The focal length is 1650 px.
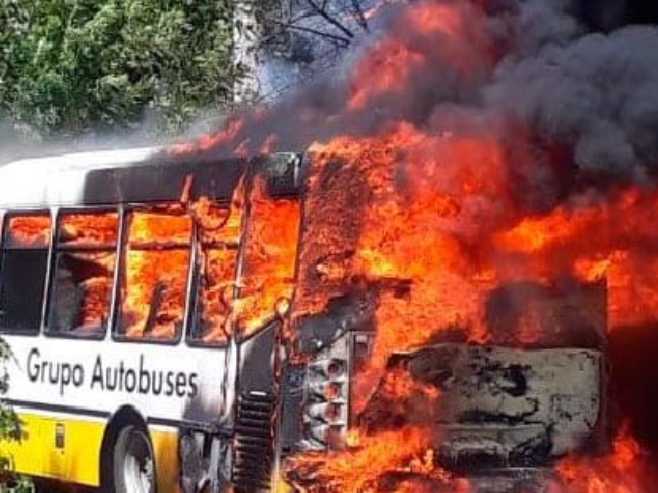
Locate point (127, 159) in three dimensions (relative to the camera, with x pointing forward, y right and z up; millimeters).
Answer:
(12769, -1566, 679)

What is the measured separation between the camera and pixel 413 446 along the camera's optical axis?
10.7 m

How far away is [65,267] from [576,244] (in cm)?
425

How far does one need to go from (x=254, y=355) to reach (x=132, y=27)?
10182 mm

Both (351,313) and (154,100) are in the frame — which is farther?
(154,100)

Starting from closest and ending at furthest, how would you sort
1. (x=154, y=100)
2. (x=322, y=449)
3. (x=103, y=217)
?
1. (x=322, y=449)
2. (x=103, y=217)
3. (x=154, y=100)

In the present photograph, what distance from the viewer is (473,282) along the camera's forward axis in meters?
11.1

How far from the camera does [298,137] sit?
11.4 metres

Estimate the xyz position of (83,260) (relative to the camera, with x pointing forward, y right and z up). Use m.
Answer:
(13.20, -1.98, -0.11)

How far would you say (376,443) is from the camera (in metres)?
10.6

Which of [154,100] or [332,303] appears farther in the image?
[154,100]

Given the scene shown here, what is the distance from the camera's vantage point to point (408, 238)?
35.7 feet

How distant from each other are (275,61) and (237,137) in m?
6.93

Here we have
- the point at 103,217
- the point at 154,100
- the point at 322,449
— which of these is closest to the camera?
the point at 322,449

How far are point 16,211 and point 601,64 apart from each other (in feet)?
17.1

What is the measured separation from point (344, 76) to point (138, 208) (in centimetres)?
186

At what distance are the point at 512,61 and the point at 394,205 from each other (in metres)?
1.87

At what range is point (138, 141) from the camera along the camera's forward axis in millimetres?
19994

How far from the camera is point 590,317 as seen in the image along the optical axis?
38.0ft

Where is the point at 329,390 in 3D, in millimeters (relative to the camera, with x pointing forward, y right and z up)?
(10477, 0, -917)

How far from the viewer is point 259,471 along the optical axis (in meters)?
10.8

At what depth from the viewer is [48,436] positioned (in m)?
13.5
